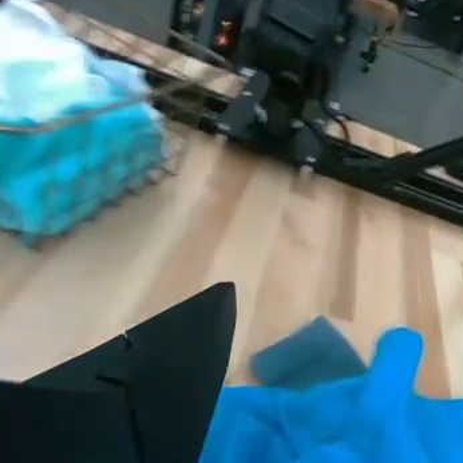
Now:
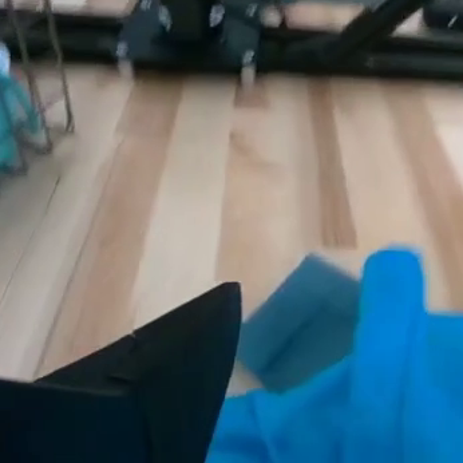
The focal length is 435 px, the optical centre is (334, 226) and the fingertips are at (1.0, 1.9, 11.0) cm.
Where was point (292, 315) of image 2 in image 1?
[300, 352]
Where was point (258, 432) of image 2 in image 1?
[276, 413]
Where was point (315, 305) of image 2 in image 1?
[318, 350]
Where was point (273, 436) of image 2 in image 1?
[289, 418]
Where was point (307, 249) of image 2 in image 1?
[318, 312]
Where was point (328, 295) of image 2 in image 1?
[328, 346]
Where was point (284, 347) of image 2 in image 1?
[290, 373]
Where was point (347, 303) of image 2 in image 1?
[341, 355]
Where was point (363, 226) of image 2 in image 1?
[360, 309]
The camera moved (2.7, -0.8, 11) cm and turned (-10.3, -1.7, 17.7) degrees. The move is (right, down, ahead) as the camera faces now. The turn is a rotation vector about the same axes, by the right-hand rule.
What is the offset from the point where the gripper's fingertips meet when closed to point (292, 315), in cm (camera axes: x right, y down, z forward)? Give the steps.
Same point in image 1: (300, 352)
Lens distortion: small
With the camera's turn undone = (300, 352) rotated by (10.3, 1.7, -17.7) degrees = (340, 274)
Shift in x = 340 - 292 = 48 px
Pixels from centre = 340 - 334 = 6 px
Depth = (focal length * move right - pixels from centre * move ahead) / shift = (435 * 2.7 - 6 * 11) / 48 = (1174.5 - 66) / 48 = 1108.5 / 48 = 23.1 cm
Right of the camera = (x - centre x) * depth / focal length = (292 - 334) * 23.1 / 435 = -2.2 cm
Down from the camera = (y - centre y) * depth / focal length = (315 - 226) * 23.1 / 435 = 4.7 cm
From the fingertips = (right, down, depth) - fingertips = (-2.2, 4.7, 23.1) - (1.0, 1.9, 11.0) = (-3.2, 2.8, 12.1) cm
Would the fingertips close on that exact spot? no
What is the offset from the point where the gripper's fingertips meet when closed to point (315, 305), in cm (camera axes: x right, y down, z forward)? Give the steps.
Same point in image 1: (318, 350)
Lens distortion: small
With the camera's turn undone = (318, 350) rotated by (10.3, 1.7, -17.7) degrees = (356, 267)
Shift in x = 356 - 315 = 41 px
Pixels from centre = 356 - 334 = 22 px
Depth = (focal length * move right - pixels from centre * move ahead) / shift = (435 * 2.7 - 22 * 11) / 41 = (1174.5 - 242) / 41 = 932.5 / 41 = 22.7 cm
Right of the camera = (x - centre x) * depth / focal length = (315 - 334) * 22.7 / 435 = -1.0 cm
Down from the camera = (y - centre y) * depth / focal length = (305 - 226) * 22.7 / 435 = 4.1 cm
From the fingertips = (right, down, depth) - fingertips = (-1.0, 4.1, 22.7) - (1.0, 1.9, 11.0) = (-2.0, 2.2, 11.7) cm
Would the fingertips close on that exact spot? no
